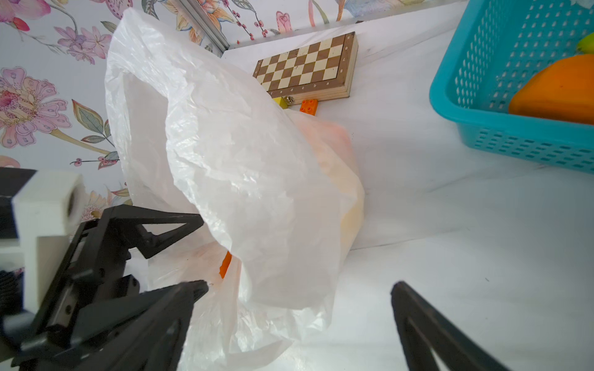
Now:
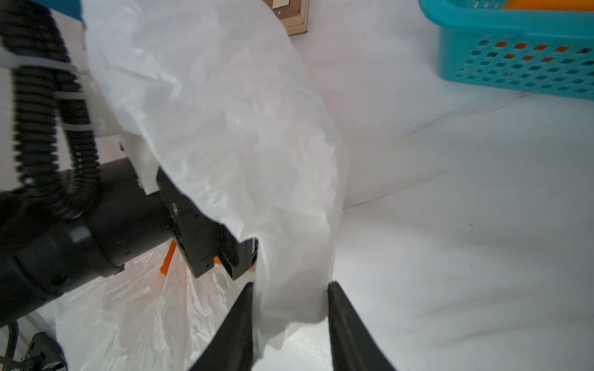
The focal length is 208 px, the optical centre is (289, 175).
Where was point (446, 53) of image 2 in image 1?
[461, 129]
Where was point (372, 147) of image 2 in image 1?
[398, 197]
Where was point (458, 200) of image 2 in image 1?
[475, 254]
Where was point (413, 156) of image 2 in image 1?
[434, 210]
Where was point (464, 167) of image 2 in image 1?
[482, 225]
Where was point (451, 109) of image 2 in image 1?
[473, 172]
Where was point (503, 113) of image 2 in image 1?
[523, 181]
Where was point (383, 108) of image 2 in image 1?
[409, 165]
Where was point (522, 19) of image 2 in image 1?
[506, 121]
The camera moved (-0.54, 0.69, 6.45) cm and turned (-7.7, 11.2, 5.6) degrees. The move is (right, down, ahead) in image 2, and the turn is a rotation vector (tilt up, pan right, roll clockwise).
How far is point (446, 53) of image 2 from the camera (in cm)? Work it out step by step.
Match in image 1: (461, 129)
Lens distortion: small, but non-square pixels can throw off triangulation
Depth ≈ 18.8 cm
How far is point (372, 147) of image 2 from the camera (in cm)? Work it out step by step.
Match in image 1: (398, 197)
Lens distortion: small
With the camera's turn undone = (398, 197) rotated by (7.7, -11.2, -5.6) degrees = (350, 160)
Disparity in x = 350 - 372 = -22 px
Pixels from centre = 350 - 289 = 61 px
Depth = (focal length · move right - pixels from centre · move ahead) / disparity = (208 · (-0.54) - 61 · 6.45) / (-22) = (-112.32 - 393.45) / (-22) = -505.77 / (-22) = 23.0 cm
